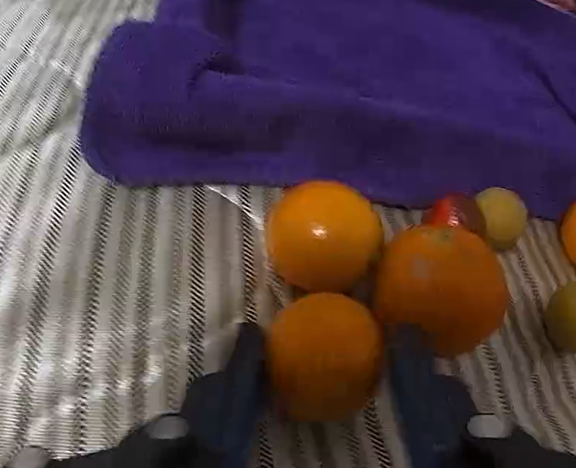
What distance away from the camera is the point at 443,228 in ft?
0.448

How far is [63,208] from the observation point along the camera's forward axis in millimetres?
145

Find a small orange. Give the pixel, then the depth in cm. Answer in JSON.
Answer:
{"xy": [325, 356], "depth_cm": 10.8}

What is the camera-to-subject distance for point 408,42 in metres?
0.258

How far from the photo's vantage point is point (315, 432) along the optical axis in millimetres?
118

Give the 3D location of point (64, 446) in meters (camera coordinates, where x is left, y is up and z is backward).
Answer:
(0.057, -0.054, -0.102)

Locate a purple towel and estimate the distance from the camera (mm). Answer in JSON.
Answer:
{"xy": [381, 82], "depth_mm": 221}

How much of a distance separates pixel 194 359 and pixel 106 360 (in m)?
0.024

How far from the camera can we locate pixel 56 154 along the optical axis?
15.9cm

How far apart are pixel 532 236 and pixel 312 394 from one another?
0.433 feet

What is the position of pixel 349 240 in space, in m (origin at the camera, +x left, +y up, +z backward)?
(-0.017, -0.002, -0.131)

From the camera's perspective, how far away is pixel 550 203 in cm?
18.1

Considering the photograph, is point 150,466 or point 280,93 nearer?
point 150,466

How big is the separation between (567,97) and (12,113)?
315mm

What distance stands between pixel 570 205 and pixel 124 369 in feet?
0.610

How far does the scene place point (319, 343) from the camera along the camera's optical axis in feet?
0.358

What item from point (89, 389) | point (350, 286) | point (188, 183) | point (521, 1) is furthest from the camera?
point (521, 1)

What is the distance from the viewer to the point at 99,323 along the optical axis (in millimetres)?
125

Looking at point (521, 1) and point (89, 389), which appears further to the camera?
point (521, 1)
